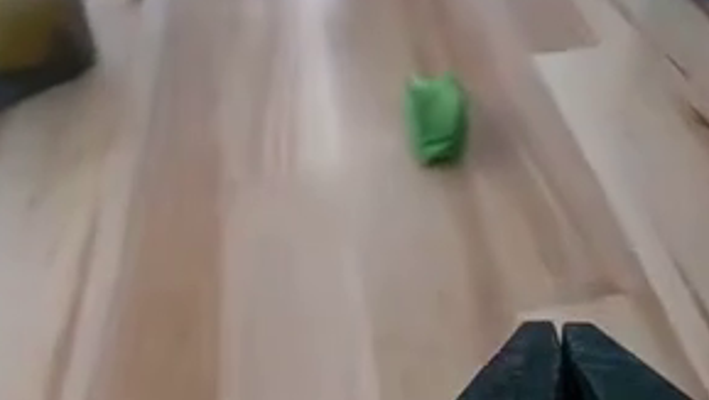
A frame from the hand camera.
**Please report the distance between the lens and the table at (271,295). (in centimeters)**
It's roughly 25.7cm from the lens.

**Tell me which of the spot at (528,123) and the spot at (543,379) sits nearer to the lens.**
I'd say the spot at (543,379).

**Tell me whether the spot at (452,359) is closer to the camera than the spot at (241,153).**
Yes.

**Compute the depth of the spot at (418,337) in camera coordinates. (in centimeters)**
It's 23.4cm away.

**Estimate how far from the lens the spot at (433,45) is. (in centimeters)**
About 36.2cm from the camera.

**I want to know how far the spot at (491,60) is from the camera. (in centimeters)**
About 34.6cm from the camera.

